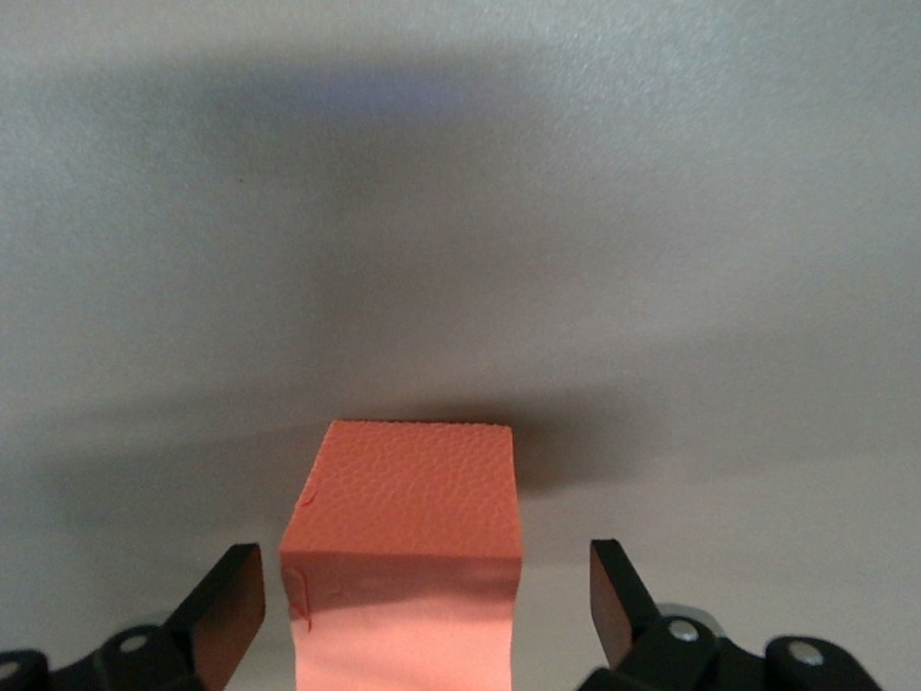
Operator: What 3D move, in the hand's own frame, puts the fingertips on the orange block? Roughly is fine.
Robot: 0.01 meters to the left / 0.01 meters up / 0.02 meters back.
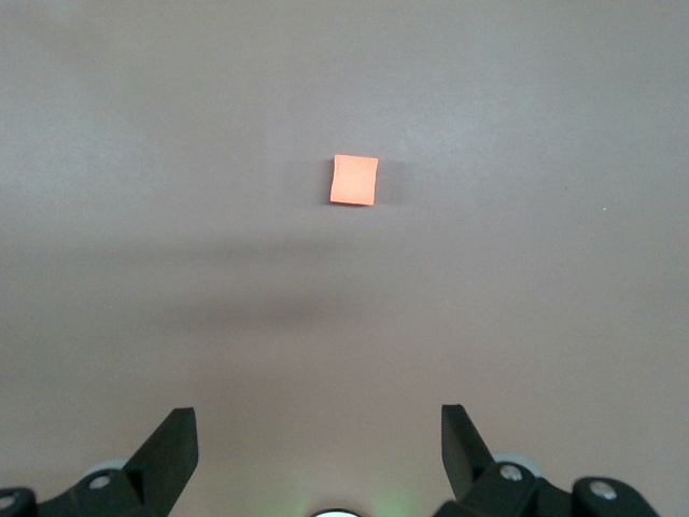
Operator: What 3D move, in the hand's own frame, puts the fingertips on the orange block?
[A] 0.03 meters to the right / 0.13 meters up / 0.42 meters forward [B] 0.03 meters to the right / 0.13 meters down / 0.42 meters forward [C] 0.03 meters to the left / 0.13 meters up / 0.42 meters forward [D] 0.03 meters to the left / 0.13 meters down / 0.42 meters forward
Robot: A
